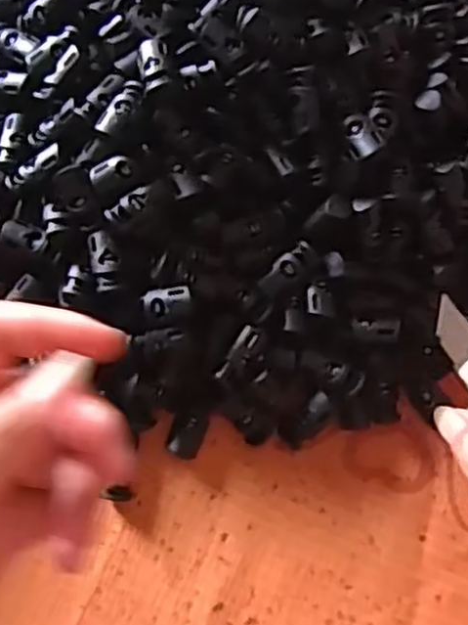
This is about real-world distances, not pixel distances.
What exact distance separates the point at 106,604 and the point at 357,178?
0.198 metres

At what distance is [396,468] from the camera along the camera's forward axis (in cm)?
33.0

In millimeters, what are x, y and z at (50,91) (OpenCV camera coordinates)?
(-77, -92, 299)

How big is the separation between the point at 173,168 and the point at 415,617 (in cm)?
20.3

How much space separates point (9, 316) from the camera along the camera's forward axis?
23.6cm

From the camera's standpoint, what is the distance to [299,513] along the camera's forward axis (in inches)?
12.82

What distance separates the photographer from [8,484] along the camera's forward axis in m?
0.246

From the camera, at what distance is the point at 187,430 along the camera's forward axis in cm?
32.1

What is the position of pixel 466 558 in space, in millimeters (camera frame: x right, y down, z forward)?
(94, 98, 325)

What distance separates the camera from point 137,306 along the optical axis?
29.6cm

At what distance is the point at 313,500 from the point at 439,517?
0.053 m

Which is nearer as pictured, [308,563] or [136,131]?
[136,131]

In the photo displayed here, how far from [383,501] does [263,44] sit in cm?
19.6

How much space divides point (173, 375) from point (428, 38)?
0.602 feet

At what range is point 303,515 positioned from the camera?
32.5 cm

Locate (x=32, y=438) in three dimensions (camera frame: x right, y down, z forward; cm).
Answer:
(-5.7, 3.5, 21.6)

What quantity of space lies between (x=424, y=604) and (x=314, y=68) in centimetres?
22.0

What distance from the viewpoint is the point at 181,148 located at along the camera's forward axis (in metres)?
0.297

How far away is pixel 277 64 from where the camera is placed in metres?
0.297
